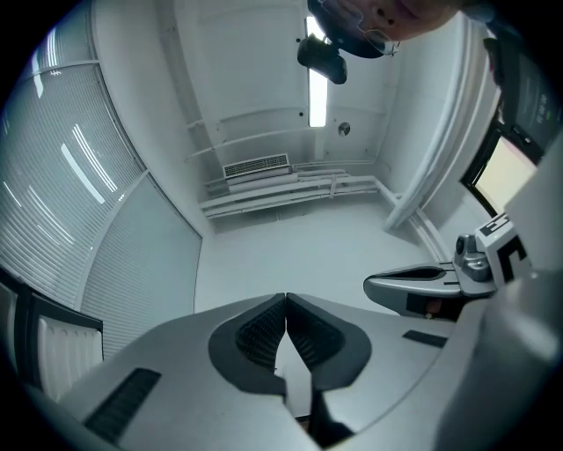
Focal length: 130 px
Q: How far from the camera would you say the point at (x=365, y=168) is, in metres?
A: About 2.265m.
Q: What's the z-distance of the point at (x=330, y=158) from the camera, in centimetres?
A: About 214.2cm.
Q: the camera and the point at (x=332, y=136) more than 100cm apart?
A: Yes.
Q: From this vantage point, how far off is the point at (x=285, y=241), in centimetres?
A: About 190.8cm.
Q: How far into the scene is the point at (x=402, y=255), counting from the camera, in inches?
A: About 63.4in.
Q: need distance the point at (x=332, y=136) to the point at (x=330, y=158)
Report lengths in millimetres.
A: About 376mm.
